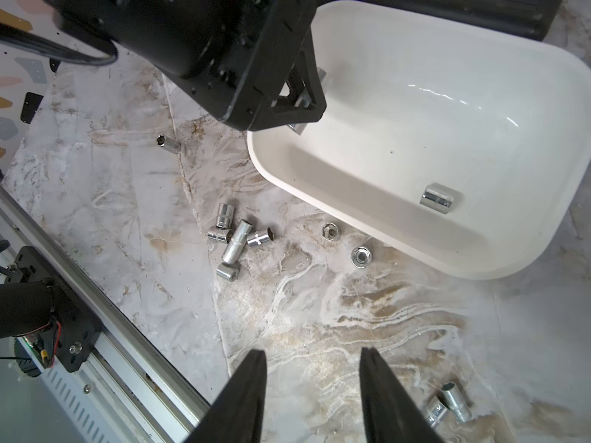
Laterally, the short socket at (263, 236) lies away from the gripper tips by 2 inches left.
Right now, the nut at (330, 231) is 6 inches from the gripper tips.
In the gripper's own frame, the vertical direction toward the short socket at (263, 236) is down.
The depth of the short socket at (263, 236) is 11 inches.
